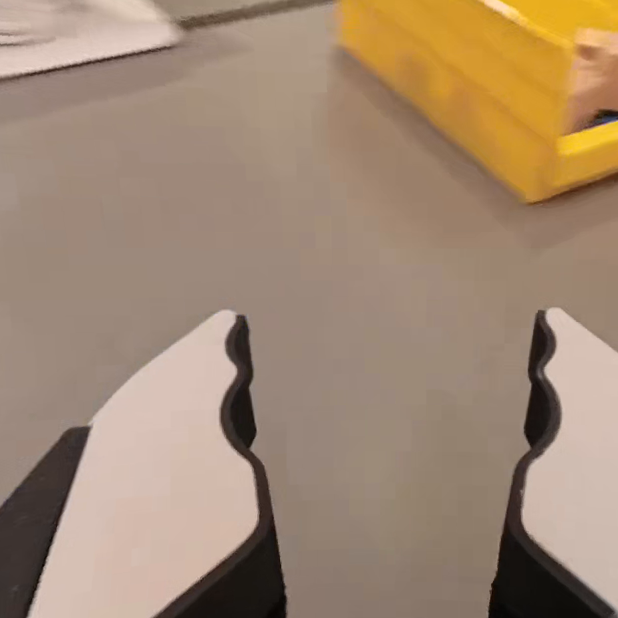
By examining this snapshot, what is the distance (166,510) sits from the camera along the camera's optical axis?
0.077 metres

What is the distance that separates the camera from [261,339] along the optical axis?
27.6 centimetres

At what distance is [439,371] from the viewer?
0.257 m

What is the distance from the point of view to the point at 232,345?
0.377 ft

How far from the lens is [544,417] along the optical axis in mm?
89

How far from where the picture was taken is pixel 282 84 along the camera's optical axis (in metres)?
0.457

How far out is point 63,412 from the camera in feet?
0.829

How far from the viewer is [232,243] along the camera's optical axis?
1.073 ft

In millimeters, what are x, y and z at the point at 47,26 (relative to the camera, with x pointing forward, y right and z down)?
(506, -206, -226)

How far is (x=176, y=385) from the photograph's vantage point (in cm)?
10.2

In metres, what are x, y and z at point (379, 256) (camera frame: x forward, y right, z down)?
(0.315, 0.044, -0.028)

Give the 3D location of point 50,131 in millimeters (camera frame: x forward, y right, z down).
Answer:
(411, -168, -116)
